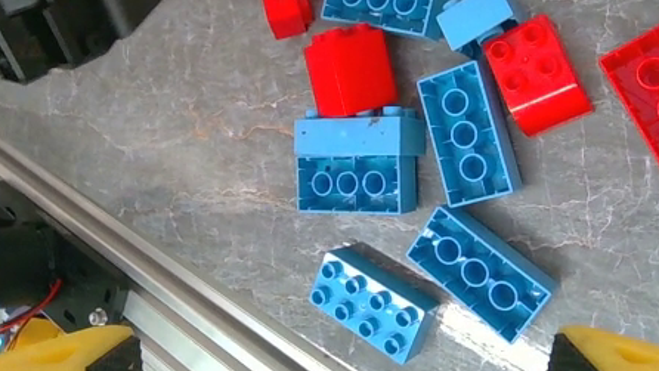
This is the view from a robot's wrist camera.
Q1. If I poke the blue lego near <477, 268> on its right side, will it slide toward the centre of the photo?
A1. Yes.

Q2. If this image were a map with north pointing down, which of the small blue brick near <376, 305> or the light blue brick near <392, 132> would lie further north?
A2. The small blue brick.

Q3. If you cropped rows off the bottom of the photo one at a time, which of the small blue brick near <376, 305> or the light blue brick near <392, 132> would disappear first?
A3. The small blue brick.

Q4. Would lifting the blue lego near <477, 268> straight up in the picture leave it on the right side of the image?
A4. Yes.

